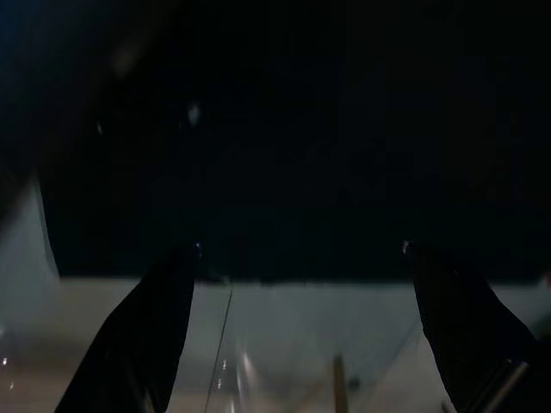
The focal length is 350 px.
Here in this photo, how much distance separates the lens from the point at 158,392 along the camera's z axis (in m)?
0.07

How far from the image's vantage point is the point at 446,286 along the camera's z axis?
0.283 feet

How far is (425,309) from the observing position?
0.316 ft

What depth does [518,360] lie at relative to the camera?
0.06 metres

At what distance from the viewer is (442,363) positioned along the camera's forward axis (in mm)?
87

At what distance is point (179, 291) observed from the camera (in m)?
0.09

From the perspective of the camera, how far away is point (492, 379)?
0.07m

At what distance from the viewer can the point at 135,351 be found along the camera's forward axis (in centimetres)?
6.9
